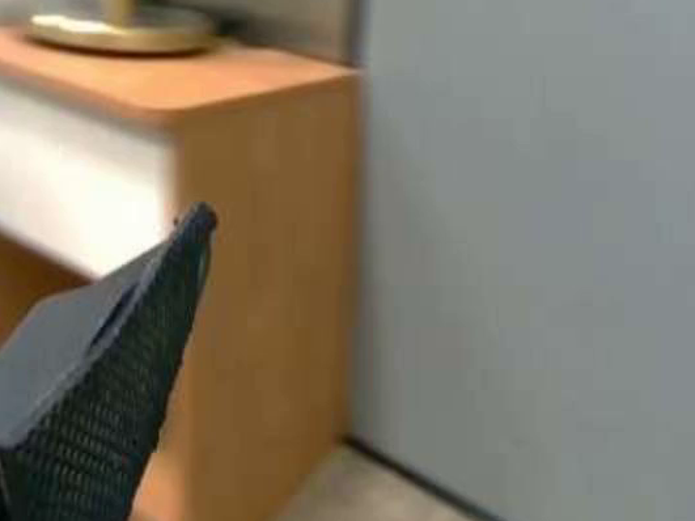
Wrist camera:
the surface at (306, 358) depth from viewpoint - 877 mm
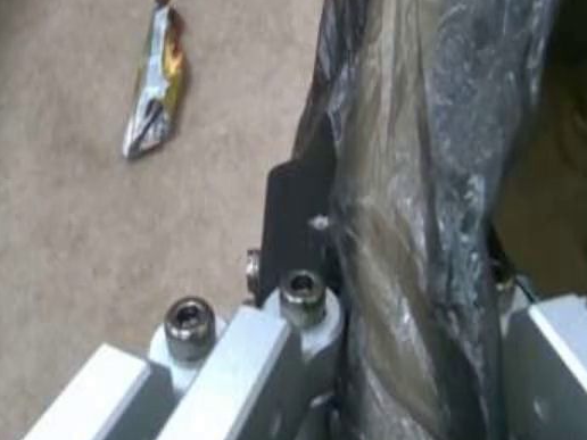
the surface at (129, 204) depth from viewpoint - 669 mm
